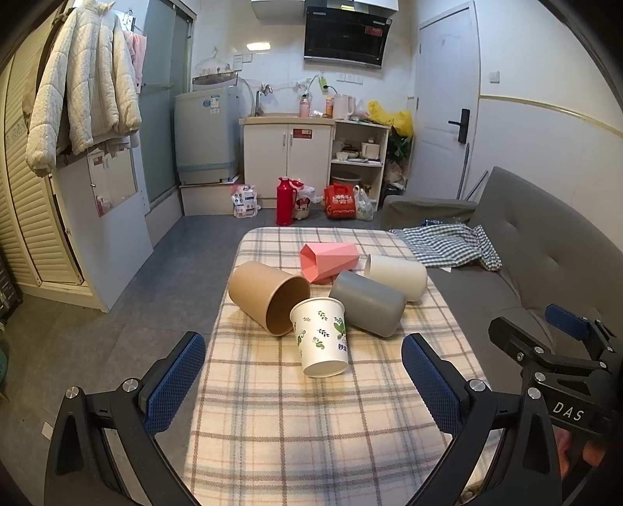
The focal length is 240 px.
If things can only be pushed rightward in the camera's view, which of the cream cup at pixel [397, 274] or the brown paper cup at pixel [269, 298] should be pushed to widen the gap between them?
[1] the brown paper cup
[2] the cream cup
[2]
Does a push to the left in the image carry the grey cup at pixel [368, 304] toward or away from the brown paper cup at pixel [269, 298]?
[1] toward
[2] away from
[1]
